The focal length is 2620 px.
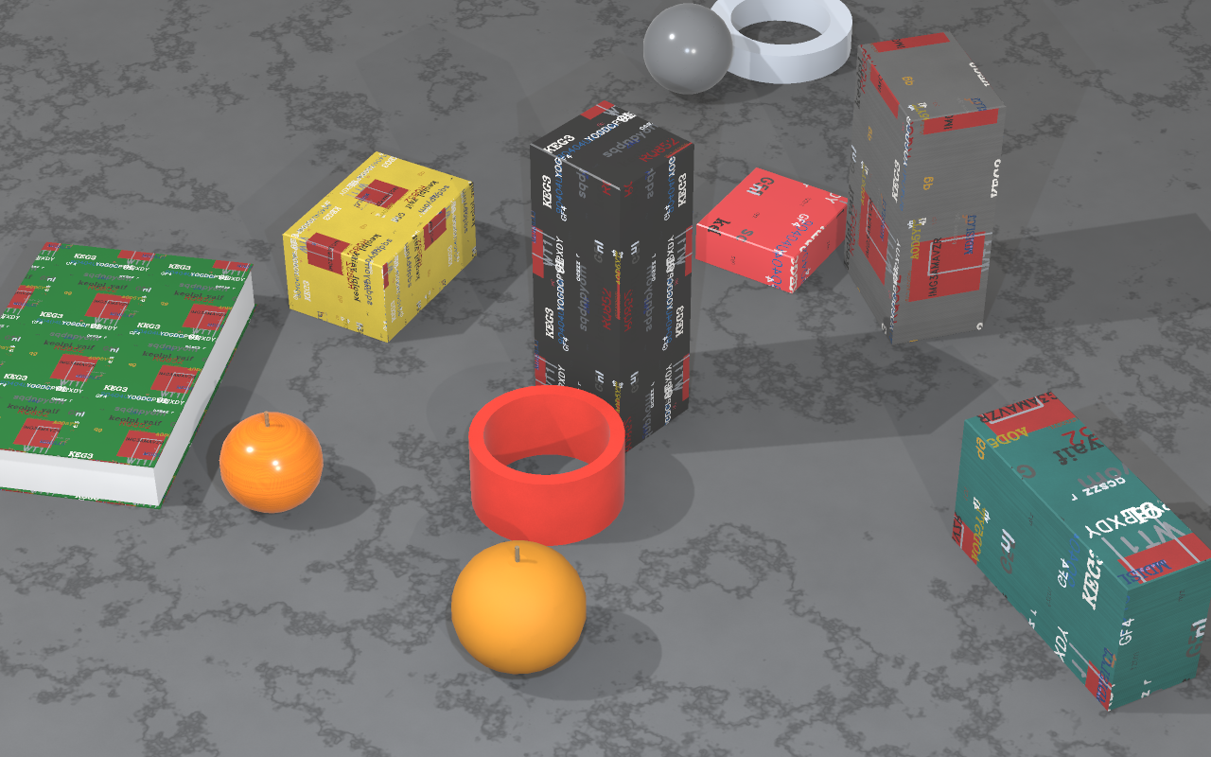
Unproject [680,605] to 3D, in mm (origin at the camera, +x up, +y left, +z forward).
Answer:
(-131, -44, 1518)

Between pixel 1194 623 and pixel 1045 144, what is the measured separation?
55.1 centimetres

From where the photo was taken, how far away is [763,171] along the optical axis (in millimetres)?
1818

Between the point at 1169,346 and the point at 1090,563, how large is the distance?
0.330 metres

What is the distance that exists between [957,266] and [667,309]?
213 millimetres

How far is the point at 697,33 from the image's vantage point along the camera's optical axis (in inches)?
75.08

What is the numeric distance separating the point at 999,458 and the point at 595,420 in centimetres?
25.5

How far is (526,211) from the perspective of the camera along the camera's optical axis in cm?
183.3

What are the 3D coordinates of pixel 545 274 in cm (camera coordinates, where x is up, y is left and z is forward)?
(6.3, 3.6, 158.6)

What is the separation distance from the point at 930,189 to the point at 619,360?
0.762ft

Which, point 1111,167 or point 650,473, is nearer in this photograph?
point 650,473

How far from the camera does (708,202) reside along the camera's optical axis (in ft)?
6.038

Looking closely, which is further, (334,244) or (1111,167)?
(1111,167)

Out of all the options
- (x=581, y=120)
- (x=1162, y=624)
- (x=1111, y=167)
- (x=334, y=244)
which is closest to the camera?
(x=1162, y=624)

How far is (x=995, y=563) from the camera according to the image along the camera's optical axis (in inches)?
59.87

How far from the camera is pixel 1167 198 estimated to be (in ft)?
6.049

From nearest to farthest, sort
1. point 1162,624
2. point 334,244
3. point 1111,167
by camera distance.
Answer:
point 1162,624 < point 334,244 < point 1111,167

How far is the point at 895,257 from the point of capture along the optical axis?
167.4 cm

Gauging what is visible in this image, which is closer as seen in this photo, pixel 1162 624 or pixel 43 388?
pixel 1162 624

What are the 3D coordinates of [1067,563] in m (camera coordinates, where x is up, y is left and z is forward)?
(-0.102, -0.255, 1.444)

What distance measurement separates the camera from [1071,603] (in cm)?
145.2

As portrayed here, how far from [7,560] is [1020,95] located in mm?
838

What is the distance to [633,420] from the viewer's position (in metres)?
1.615
